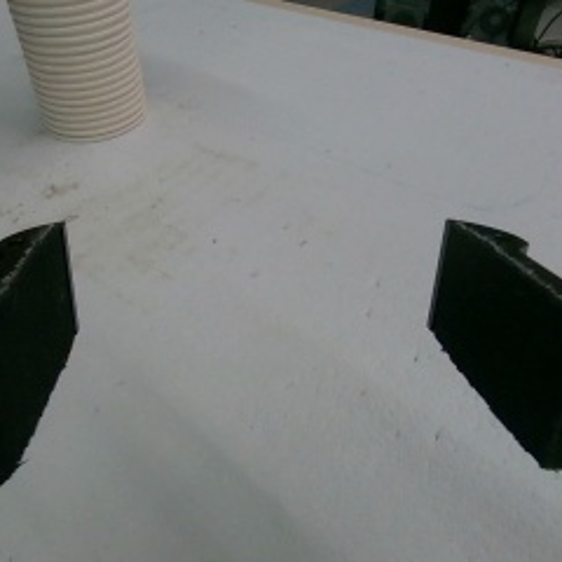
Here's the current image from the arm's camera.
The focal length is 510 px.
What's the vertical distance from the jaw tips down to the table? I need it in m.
The tool tip's height over the table is 0.085 metres.

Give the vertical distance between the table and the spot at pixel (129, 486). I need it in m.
The spot at pixel (129, 486) is 0.000 metres above the table.

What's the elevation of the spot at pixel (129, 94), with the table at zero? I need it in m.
Measured up from the table, the spot at pixel (129, 94) is at 0.022 metres.

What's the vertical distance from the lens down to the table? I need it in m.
The lens's height over the table is 0.169 metres.

